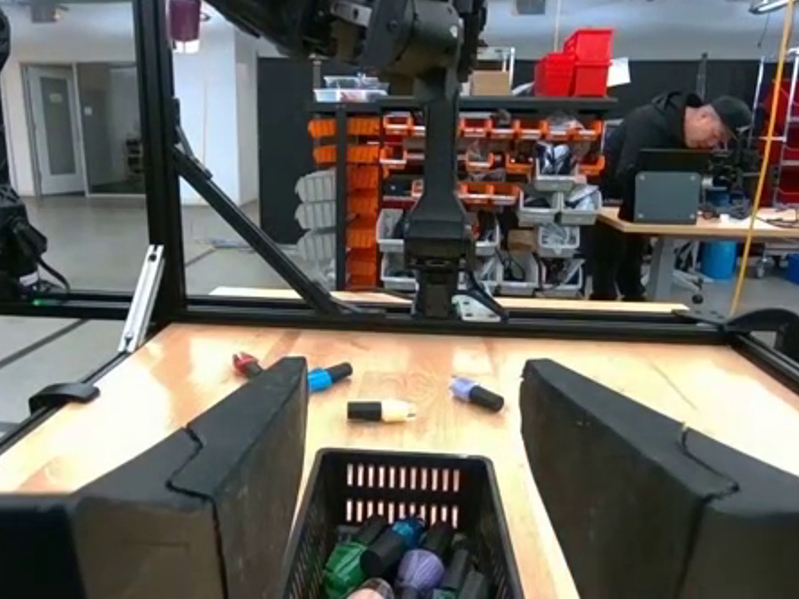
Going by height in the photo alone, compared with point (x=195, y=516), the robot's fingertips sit higher.
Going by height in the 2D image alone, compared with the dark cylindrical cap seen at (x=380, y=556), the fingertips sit higher.
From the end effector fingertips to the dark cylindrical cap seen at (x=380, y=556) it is 27 centimeters.
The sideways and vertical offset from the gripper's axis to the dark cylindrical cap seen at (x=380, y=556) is 1 centimeter right and 22 centimeters down.
